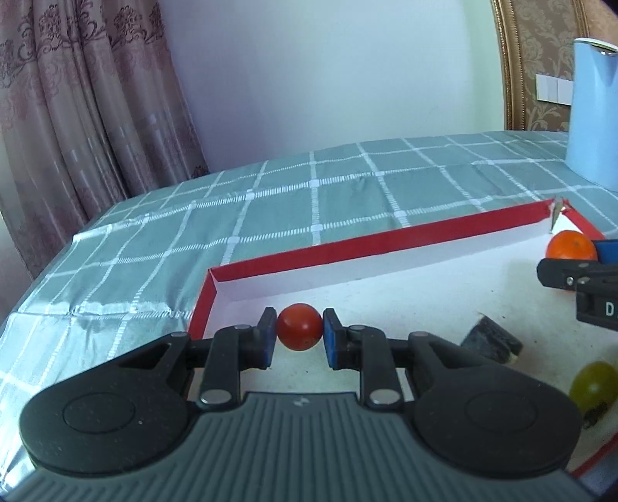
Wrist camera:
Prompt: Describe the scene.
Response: A black gripper holds a small round red item, likely a cherry tomato, over a white tray with a red rim. The tray also has a dark piece and a greenish round item, with an orange round item near another black gripper part at the right. Behind it are a grey-green cloth with white lines, a patterned curtain, a pale wall and a light blue pitcher.

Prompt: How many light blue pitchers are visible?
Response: There is one light blue pitcher, partly cut off at the right edge.

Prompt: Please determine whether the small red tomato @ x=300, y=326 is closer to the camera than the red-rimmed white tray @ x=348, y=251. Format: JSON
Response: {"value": true}

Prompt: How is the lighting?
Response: Bright, soft indoor light.

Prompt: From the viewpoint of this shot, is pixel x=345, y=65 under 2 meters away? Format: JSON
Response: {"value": true}

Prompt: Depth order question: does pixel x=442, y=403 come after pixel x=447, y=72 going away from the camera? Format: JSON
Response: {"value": false}

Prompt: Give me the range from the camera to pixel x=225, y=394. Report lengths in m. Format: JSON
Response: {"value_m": 0.06}

